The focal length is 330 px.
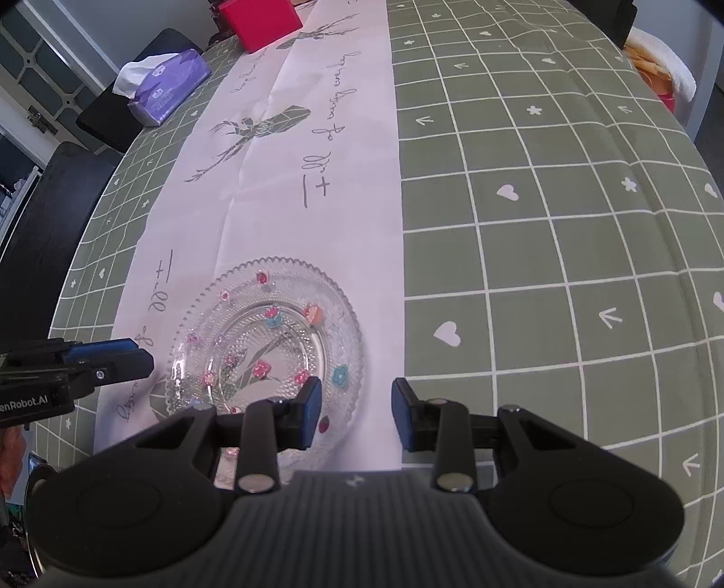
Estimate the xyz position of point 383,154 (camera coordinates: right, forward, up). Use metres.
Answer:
(0.022, 0.257, 0.123)

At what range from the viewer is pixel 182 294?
26.9 cm

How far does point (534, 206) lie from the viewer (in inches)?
7.78

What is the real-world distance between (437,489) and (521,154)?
0.801ft

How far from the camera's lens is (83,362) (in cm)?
14.8

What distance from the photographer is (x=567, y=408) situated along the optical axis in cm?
14.8

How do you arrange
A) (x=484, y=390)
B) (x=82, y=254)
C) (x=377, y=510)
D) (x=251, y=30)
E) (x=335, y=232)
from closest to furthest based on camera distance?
(x=377, y=510)
(x=484, y=390)
(x=335, y=232)
(x=82, y=254)
(x=251, y=30)

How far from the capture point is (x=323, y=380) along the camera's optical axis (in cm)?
19.7

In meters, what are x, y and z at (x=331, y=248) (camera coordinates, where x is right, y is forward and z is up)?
(-0.017, 0.235, 0.040)

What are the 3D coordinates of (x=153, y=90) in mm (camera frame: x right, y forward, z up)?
(-364, 439, 386)

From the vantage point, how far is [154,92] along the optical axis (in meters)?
0.440

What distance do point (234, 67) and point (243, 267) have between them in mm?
507

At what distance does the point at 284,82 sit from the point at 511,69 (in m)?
0.283

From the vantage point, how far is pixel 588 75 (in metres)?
0.226

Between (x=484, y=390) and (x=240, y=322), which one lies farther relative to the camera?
(x=240, y=322)

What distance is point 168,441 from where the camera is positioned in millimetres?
70

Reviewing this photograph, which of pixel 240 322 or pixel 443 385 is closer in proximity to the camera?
pixel 443 385

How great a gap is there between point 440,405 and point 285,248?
0.184m

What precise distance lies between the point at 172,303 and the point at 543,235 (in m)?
0.294

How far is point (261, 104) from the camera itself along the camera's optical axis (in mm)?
365

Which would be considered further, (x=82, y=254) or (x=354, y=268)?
(x=82, y=254)

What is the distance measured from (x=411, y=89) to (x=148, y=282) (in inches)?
12.83

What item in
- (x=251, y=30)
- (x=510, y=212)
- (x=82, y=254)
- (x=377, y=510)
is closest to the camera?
(x=377, y=510)
